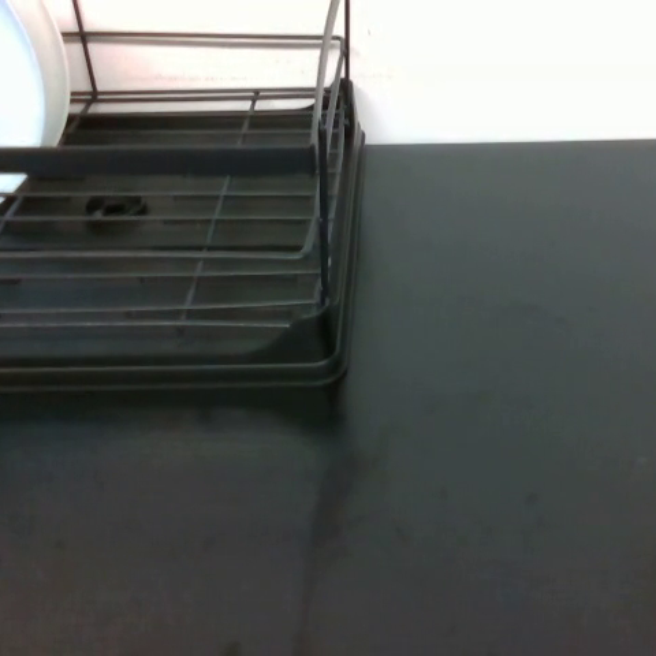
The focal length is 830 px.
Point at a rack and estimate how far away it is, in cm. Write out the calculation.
Position in the image: (171, 249)
Endpoints: (3, 196), (360, 196)
Apparent size = 360 − 3 = 357 px
Real size ≈ 21.9 cm
Distance = focal length × real size ÷ apparent size = 830 × 21.9 ÷ 357 = 50.9 cm
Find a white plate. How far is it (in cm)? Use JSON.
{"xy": [22, 75], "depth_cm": 50.9}
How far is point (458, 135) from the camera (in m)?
0.651
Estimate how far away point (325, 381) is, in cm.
42.2
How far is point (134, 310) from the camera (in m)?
0.445
